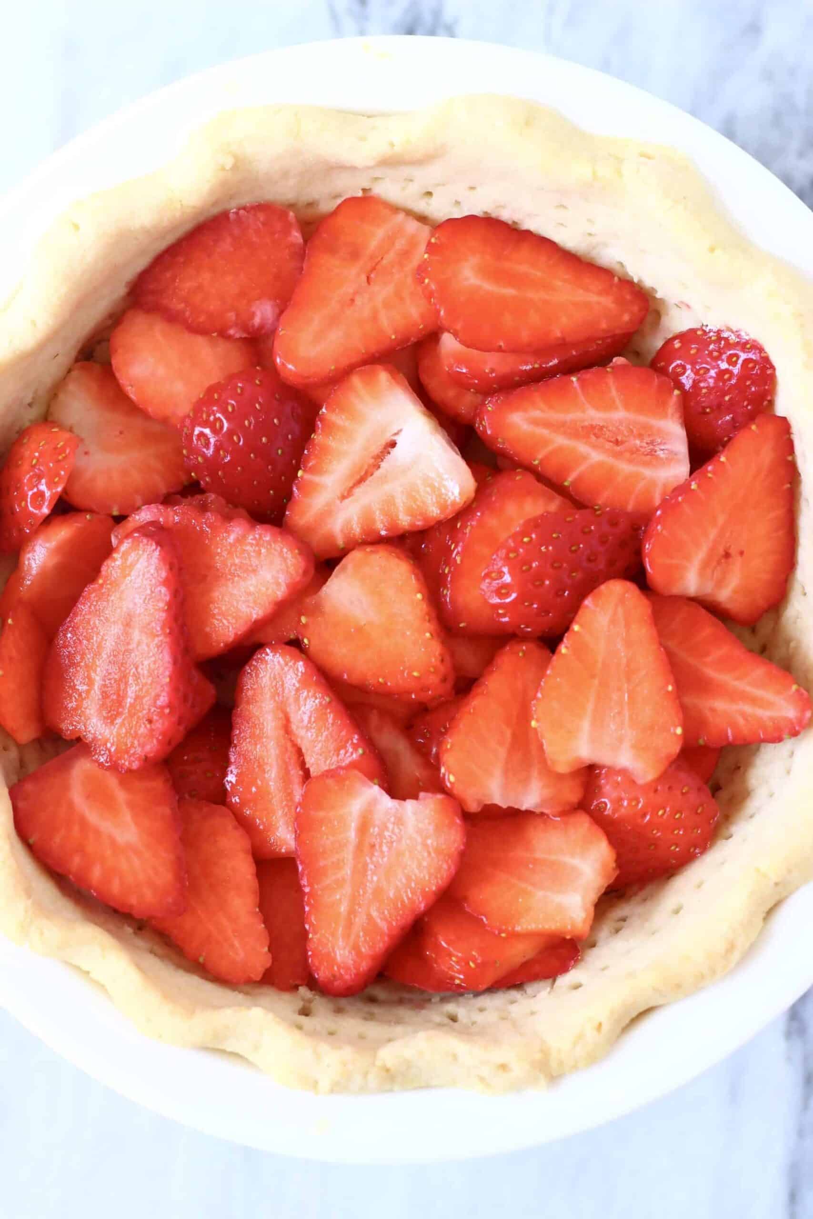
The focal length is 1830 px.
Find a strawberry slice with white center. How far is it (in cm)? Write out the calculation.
Pixel: (521, 289)
Opposite edges: (421, 264), (642, 318)
Apparent size = √((642 − 421)² + (318 − 264)²) = 228 px
Physical size ≈ 4.8 cm
Depth = focal length × physical size ÷ apparent size = 1830 × 4.8 ÷ 228 = 38.5 cm
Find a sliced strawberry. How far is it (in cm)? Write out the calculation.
Pixel: (125, 660)
Opposite edges: (116, 767), (145, 528)
Apparent size = √((145 − 116)² + (767 − 528)²) = 241 px
Physical size ≈ 5.0 cm
Depth = focal length × physical size ÷ apparent size = 1830 × 5.0 ÷ 241 = 38.0 cm
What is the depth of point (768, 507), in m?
0.38
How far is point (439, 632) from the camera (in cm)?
39.0
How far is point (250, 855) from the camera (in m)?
0.39
